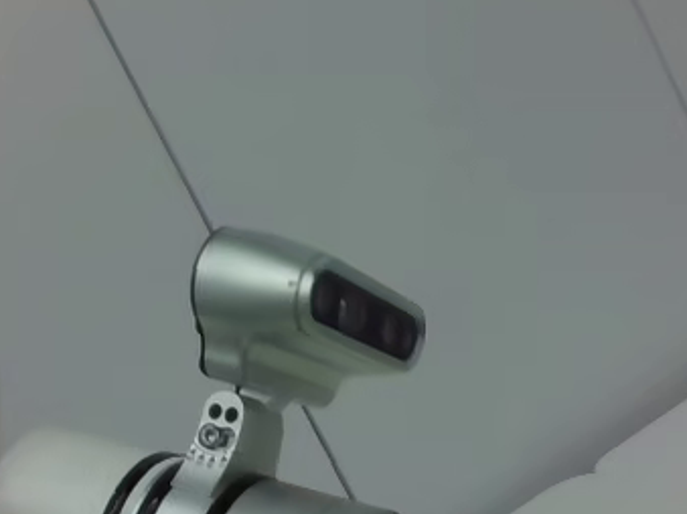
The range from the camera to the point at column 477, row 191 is 929 mm.
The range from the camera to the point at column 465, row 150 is 926 mm.
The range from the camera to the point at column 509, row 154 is 940 mm.
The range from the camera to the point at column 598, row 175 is 967 mm.
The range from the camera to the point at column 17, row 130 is 804 mm.
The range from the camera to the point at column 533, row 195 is 946 mm.
